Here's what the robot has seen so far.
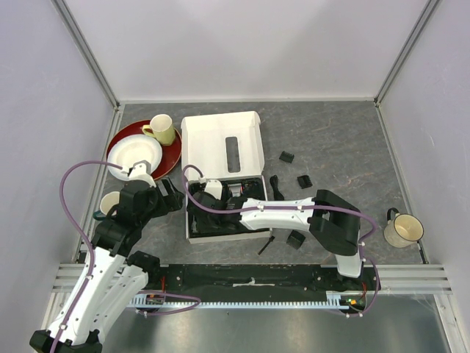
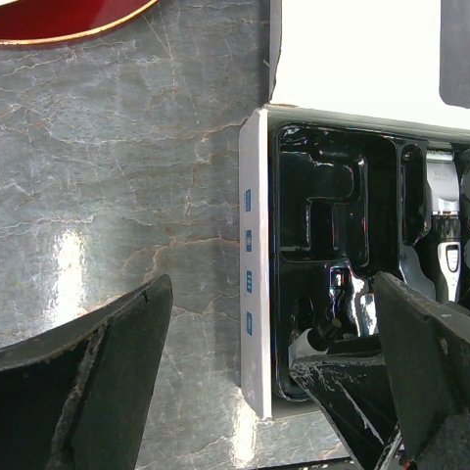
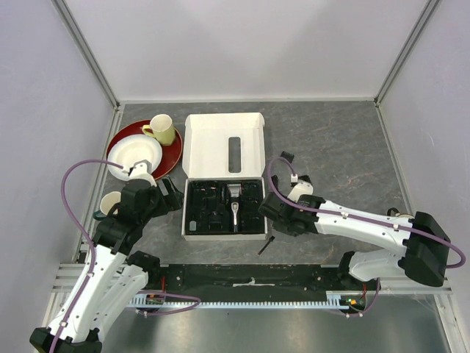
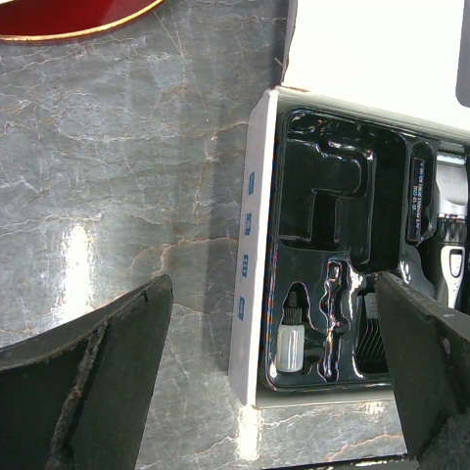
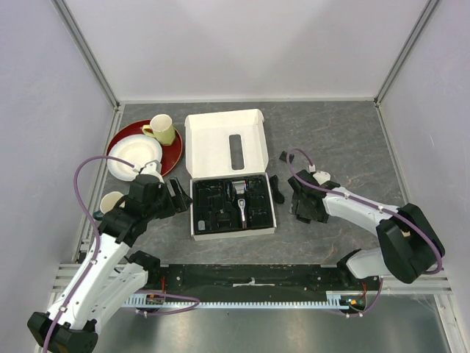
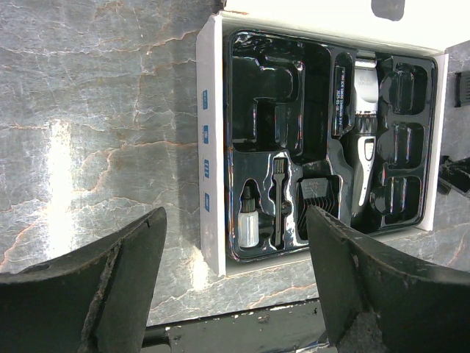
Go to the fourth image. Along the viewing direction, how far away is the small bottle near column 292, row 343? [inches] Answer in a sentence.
In camera coordinates, the small bottle near column 292, row 343 has a depth of 10in.

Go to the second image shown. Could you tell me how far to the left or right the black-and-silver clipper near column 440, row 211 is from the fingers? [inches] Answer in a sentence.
Centering the tool tip on the black-and-silver clipper near column 440, row 211 calls for a sideways translation of 5in right.

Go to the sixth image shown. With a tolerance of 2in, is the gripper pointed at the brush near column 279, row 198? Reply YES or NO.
NO

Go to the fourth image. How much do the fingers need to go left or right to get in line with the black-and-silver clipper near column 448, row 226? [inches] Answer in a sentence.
With respect to the gripper tips, the lateral displacement of the black-and-silver clipper near column 448, row 226 is 6in right.

